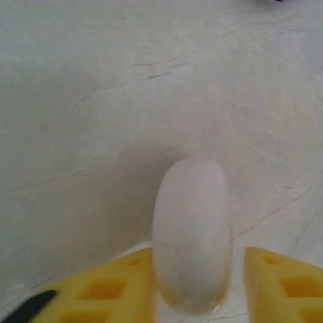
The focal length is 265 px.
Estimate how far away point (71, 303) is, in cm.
5.6
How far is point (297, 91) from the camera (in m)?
0.128
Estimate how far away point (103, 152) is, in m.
0.090
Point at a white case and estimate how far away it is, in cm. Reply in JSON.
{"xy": [190, 228], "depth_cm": 6.5}
